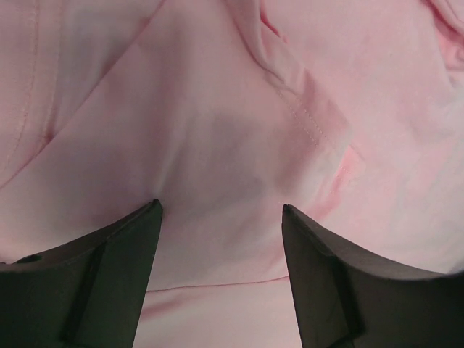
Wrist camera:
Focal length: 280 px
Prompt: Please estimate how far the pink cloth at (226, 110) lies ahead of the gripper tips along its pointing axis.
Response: 4.0cm.

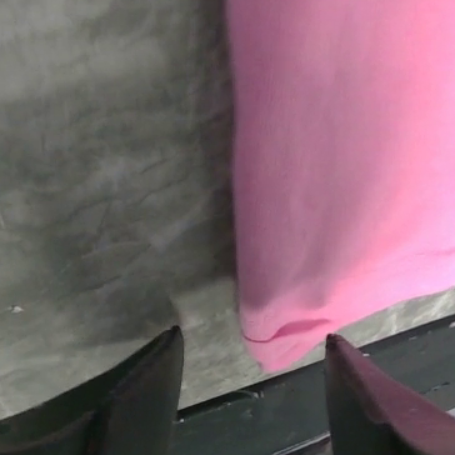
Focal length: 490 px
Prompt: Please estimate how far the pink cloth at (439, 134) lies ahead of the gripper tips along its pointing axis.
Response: 3.9cm.

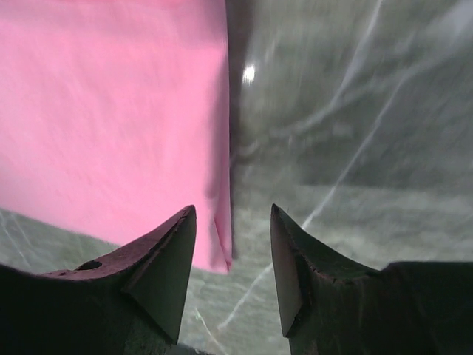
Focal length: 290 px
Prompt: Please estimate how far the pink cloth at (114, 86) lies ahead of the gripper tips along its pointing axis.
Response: 4.4cm.

